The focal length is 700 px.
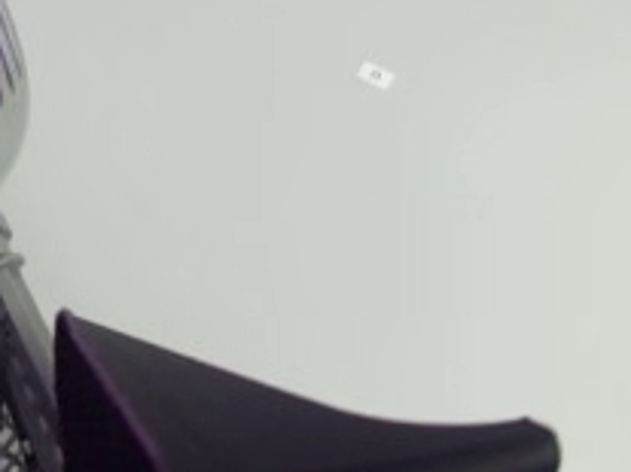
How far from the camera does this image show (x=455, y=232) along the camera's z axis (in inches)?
12.43

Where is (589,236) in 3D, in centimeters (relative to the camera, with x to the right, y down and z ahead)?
(14.2, 0.4, 33.3)

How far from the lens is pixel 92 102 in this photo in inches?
12.45

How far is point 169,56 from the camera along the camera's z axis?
1.133 feet

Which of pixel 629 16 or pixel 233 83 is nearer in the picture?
pixel 233 83

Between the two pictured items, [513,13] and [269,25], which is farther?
[513,13]

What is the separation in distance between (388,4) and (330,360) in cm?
23.7

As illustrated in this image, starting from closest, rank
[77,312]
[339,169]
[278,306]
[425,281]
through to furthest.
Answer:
[77,312] < [278,306] < [425,281] < [339,169]

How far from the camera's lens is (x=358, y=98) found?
0.353 meters

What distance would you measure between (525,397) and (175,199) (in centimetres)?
17.3

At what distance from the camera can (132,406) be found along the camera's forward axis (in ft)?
0.207

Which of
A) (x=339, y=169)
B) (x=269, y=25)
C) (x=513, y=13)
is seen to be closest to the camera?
(x=339, y=169)

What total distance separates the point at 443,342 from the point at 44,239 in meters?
0.170

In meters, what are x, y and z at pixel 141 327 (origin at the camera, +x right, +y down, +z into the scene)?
(-0.064, 0.035, 0.256)

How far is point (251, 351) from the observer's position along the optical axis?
0.261 meters

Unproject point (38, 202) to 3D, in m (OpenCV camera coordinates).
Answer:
(-0.117, -0.014, 0.277)

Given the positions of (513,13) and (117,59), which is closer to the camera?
(117,59)

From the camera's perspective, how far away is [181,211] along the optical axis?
29.1 centimetres

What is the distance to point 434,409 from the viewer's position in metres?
0.264

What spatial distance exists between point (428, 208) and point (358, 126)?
0.183 ft

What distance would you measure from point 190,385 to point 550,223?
0.292 m

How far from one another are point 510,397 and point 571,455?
0.038m

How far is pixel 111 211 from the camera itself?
283mm
